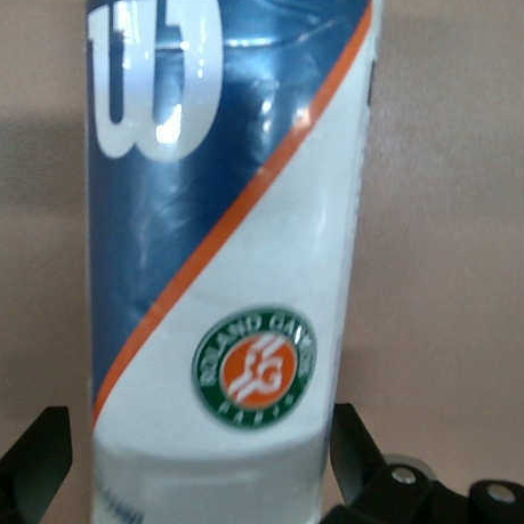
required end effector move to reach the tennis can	0.010m to the right, 0.065m up and 0.062m back
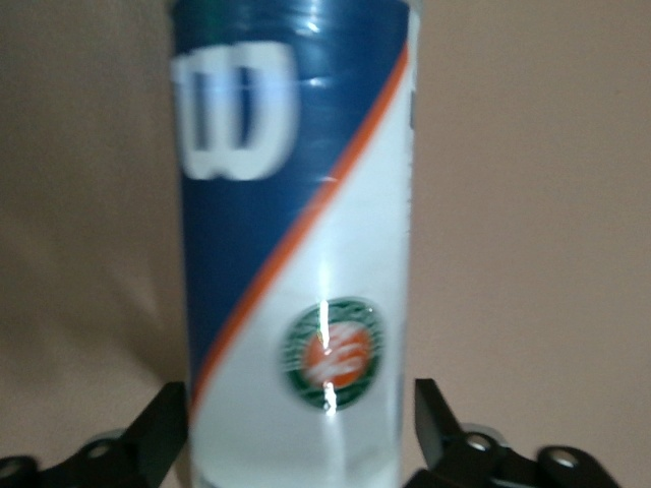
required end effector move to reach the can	0.005m to the right, 0.065m up and 0.062m back
